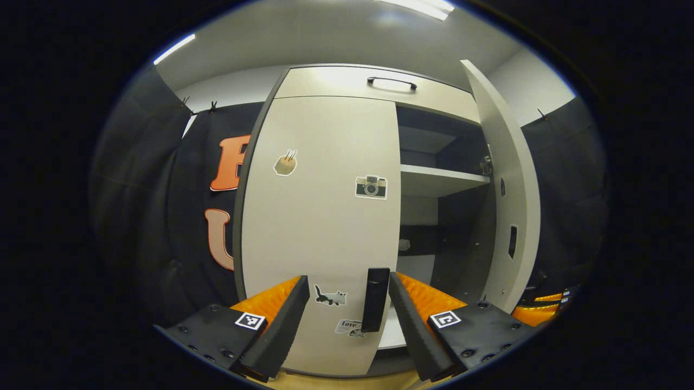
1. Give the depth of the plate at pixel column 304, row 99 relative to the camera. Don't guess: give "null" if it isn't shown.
null
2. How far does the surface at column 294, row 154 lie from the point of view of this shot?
26.2 centimeters
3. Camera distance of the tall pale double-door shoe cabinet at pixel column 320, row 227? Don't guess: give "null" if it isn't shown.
24.1 centimeters
